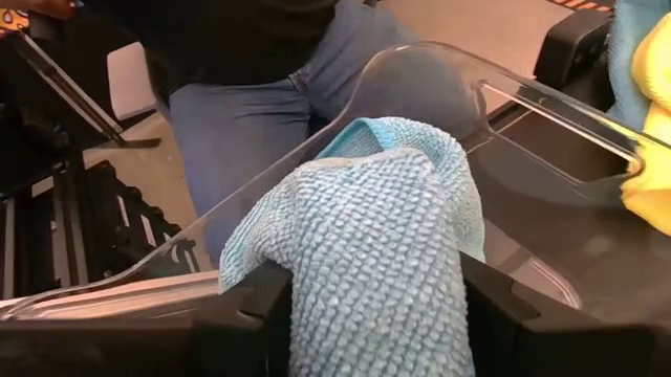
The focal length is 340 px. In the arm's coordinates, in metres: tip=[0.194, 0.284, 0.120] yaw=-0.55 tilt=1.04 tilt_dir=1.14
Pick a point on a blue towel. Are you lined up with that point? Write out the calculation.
Blue towel: pixel (366, 230)
Spot straight below the gripper: (370, 249)
Gap right in the image: about 0.003 m
Gap up in the image: about -0.013 m (measured in the arm's xy plane; from this camera angle, the point appears above the landing spot)
Image right, in the arm's axes = (cos(yaw), sin(yaw)) = (cos(-0.55), sin(-0.55)) = (0.853, -0.523)
Image up, in the arm's axes = (-sin(yaw), cos(yaw)) = (0.523, 0.853)
Move = gap right * image right + gap up * image up = 0.003 * (0.853, -0.523) + (-0.013) * (0.523, 0.853) = (-0.004, -0.013) m
Target = tip + move = (0.194, 0.284) + (-0.004, -0.013) = (0.190, 0.271) m
Distance to move = sqrt((-0.004)^2 + (-0.013)^2) = 0.014 m
Lined up (within 0.02 m)? 0.014 < 0.02, so yes
